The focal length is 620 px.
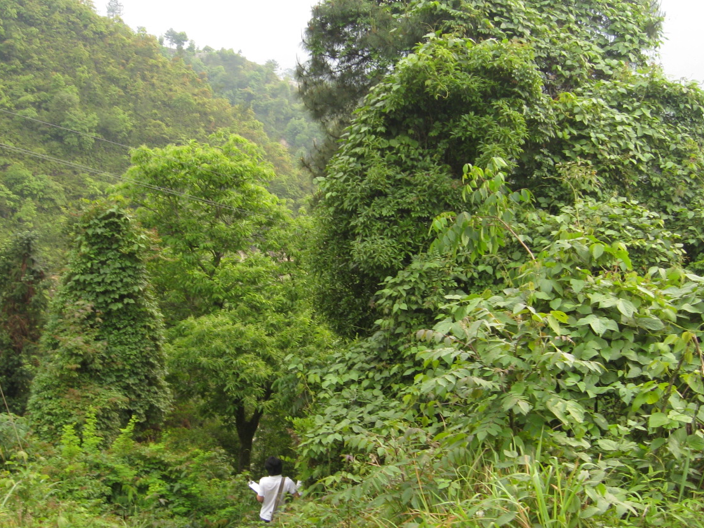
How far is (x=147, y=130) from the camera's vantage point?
1694 inches

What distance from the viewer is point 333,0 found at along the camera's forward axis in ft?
41.6

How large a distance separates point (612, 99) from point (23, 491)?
27.8ft

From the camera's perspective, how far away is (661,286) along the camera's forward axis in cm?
425

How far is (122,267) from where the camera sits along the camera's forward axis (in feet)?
37.1

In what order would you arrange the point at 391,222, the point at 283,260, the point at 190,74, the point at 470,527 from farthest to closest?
1. the point at 190,74
2. the point at 283,260
3. the point at 391,222
4. the point at 470,527

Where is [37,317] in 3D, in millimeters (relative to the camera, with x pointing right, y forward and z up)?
(-9854, 19393, -1680)

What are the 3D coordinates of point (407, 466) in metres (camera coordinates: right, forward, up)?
(0.32, 3.58, -1.18)

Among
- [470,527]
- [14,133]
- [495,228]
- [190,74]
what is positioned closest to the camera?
[470,527]

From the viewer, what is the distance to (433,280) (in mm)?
6377

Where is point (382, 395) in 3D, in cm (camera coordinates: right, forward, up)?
(31, 625, -134)

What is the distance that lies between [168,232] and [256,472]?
28.3 ft

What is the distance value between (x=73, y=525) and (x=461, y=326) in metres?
3.49

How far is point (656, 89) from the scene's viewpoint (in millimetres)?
9136

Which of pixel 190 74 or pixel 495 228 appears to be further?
pixel 190 74

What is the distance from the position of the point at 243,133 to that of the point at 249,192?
2247 centimetres

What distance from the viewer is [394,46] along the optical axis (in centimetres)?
1092

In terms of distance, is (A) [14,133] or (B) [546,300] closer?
(B) [546,300]

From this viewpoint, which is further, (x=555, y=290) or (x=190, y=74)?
(x=190, y=74)

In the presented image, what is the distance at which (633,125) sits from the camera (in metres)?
8.43

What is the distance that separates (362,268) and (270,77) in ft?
253

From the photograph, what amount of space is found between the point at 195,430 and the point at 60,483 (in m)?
12.0

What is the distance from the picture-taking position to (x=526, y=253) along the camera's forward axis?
6.02m
